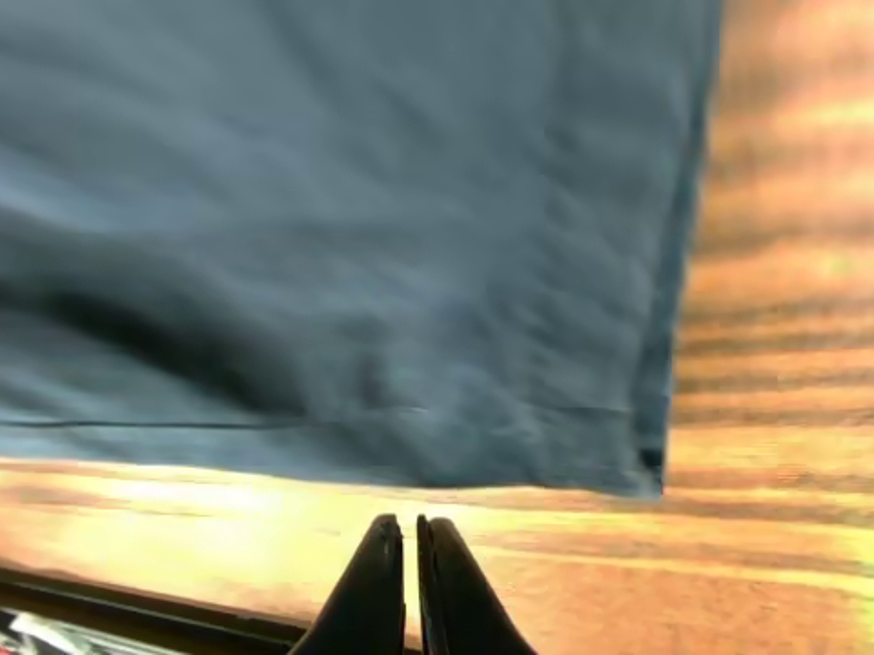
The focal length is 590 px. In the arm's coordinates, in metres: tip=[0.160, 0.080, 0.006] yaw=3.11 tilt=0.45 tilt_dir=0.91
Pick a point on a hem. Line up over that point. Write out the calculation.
Hem: pixel (465, 452)
Spot straight below the gripper: (452, 438)
Gap right in the picture ≈ 0.003 m
Gap up in the picture ≈ -0.003 m
Picture right, in the arm's axes = (cos(yaw), sin(yaw)) = (cos(3.11), sin(3.11)) = (-1.000, 0.032)
Picture up, in the arm's axes = (-sin(yaw), cos(yaw)) = (-0.032, -1.000)
Move = gap right · picture right + gap up · picture up = 0.003 · (-1.000, 0.032) + (-0.003) · (-0.032, -1.000) = (-0.003, 0.003) m
Target = tip + move = (0.160, 0.080) + (-0.003, 0.003) = (0.157, 0.083) m
Distance to move = √((-0.003)² + 0.003²) = 0.004 m
Lined up to begin with (within 0.02 m)? 0.004 < 0.02, so yes
